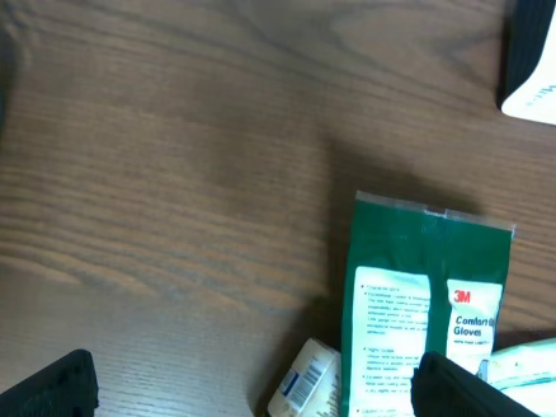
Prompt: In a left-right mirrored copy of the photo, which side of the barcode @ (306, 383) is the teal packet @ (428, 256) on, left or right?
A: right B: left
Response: B

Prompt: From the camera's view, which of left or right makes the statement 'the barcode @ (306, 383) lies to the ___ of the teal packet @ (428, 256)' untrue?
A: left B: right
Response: B

